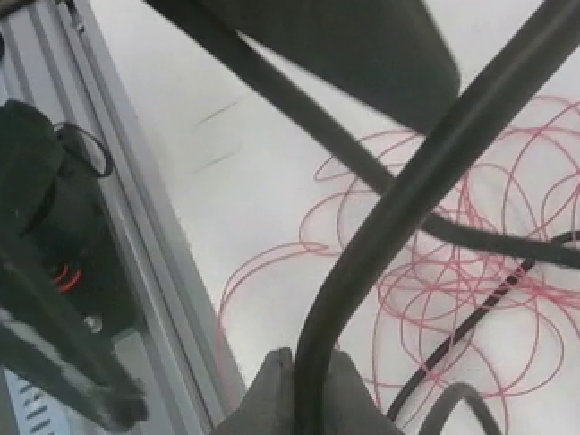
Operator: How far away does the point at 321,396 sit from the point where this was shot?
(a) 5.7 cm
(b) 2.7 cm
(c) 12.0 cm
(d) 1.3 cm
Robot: (c)
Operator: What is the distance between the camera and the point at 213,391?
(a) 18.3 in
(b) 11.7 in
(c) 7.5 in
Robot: (a)
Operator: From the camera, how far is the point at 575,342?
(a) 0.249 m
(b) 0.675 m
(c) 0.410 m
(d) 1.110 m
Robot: (c)
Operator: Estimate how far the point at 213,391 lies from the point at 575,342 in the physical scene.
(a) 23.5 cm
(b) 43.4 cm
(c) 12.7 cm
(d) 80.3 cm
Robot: (a)
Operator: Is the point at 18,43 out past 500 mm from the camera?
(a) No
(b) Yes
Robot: (b)
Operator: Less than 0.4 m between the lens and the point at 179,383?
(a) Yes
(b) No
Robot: (b)
